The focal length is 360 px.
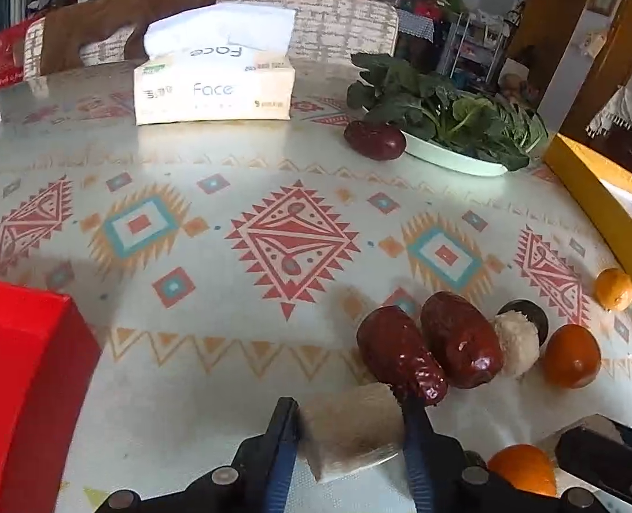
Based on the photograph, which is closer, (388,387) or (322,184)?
(388,387)

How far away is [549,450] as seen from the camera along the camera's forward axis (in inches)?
4.71

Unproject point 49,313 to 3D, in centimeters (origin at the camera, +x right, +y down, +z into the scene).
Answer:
(-9.7, 1.6, 10.1)

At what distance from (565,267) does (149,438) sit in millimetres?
290

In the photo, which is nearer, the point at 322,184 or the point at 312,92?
the point at 322,184

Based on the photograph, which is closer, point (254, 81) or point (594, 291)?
point (594, 291)

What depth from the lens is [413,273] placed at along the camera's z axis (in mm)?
193

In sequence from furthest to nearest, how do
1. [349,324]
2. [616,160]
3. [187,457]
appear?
[616,160] > [349,324] > [187,457]

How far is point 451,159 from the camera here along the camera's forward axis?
28.5 centimetres

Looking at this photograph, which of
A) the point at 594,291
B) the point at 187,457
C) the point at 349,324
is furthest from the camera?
the point at 594,291

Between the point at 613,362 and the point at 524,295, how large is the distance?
83 mm

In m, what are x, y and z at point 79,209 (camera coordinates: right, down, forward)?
(-0.156, -0.037, 0.198)

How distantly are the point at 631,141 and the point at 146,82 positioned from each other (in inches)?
70.39

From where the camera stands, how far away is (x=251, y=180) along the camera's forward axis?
0.774 feet

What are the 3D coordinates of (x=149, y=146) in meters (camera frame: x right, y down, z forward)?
(-0.136, -0.093, 0.259)

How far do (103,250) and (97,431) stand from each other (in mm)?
103

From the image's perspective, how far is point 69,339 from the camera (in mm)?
107

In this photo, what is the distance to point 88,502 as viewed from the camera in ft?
0.285

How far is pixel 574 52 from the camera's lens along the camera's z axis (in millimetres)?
1945

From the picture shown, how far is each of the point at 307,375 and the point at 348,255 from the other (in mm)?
77

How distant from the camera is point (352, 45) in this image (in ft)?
2.350

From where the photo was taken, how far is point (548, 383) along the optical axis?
150 millimetres

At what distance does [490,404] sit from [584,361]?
5.6cm
